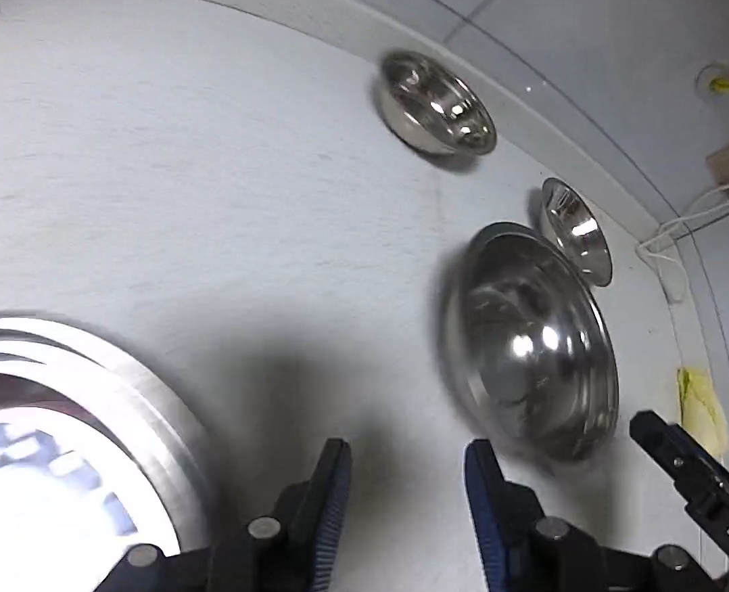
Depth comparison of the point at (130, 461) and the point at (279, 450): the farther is the point at (279, 450).
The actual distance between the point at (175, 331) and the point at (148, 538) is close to 0.101 m.
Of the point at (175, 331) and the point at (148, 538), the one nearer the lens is the point at (148, 538).
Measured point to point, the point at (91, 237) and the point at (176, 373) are 0.089 m apart.
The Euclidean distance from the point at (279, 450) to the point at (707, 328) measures 0.734 m.
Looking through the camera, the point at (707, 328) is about 0.551 m away.
